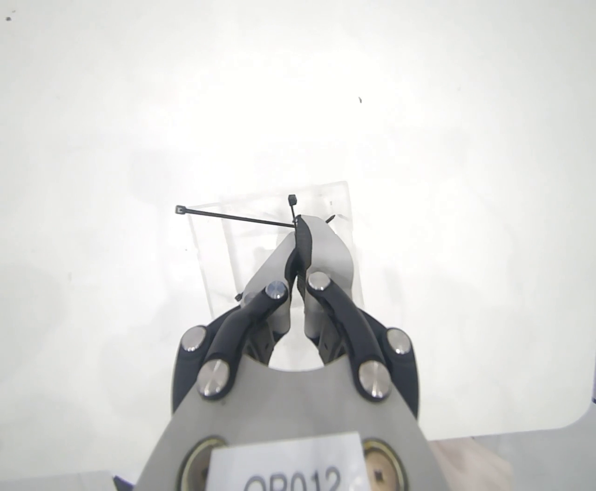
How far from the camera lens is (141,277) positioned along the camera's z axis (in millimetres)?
162

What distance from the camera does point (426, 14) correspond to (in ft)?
0.46

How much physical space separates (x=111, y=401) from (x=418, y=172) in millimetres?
312

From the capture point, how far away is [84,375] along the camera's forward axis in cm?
17.1

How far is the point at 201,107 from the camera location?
0.15m

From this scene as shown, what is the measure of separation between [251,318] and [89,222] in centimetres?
17.2

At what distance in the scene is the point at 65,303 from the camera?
0.536 ft

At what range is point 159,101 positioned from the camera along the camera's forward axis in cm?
14.7

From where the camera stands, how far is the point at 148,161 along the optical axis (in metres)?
0.15

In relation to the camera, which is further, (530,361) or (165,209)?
(530,361)

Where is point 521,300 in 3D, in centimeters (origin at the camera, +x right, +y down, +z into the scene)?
(18.3, 5.4, 17.4)

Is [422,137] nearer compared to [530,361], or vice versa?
[422,137]

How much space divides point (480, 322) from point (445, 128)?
16.0 centimetres

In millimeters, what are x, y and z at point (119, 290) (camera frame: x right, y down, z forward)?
(-144, 44, 163)

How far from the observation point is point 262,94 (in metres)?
0.15

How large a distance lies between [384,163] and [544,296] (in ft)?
0.57

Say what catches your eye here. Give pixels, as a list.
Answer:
- clear holder (213, 254)
